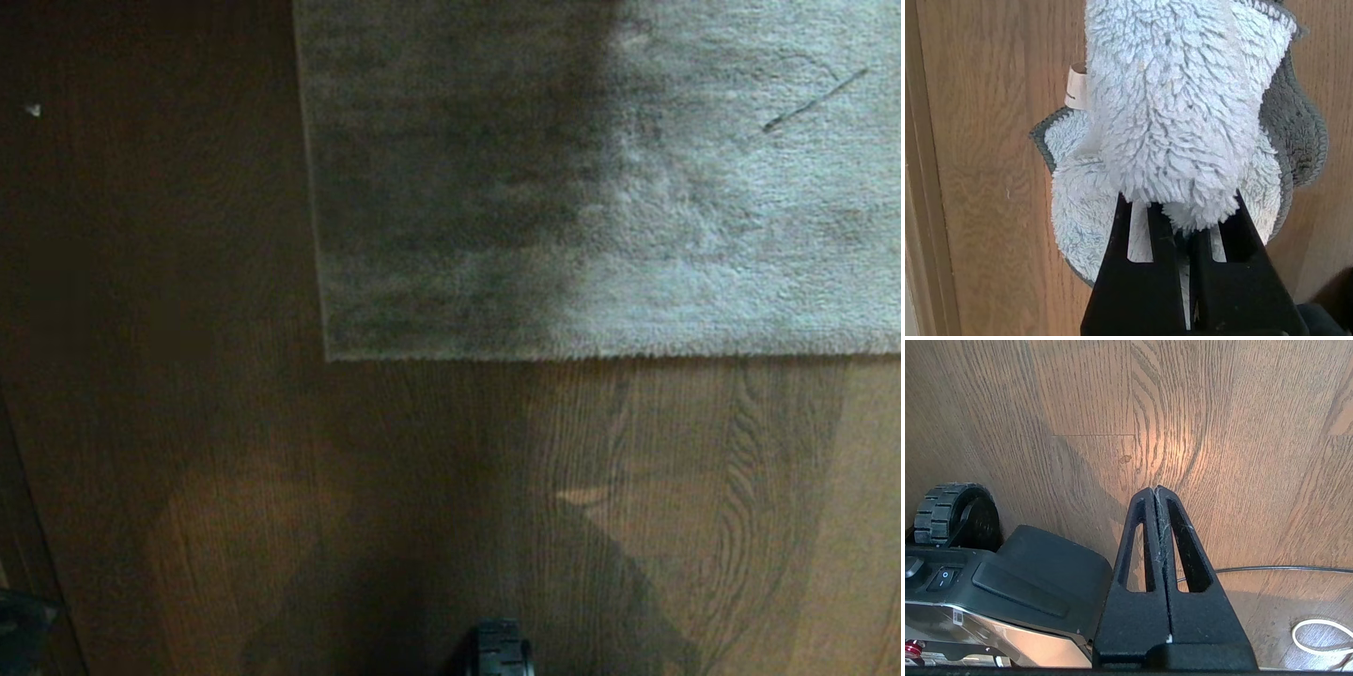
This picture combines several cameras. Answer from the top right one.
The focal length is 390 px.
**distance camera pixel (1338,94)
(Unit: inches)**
~17.6 in

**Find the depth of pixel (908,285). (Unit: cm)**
~48.4 cm

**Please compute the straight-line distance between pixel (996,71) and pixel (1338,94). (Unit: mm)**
~394 mm

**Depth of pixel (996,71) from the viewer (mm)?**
~445 mm

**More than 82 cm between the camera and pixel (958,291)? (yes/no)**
no

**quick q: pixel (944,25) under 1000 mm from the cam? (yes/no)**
yes

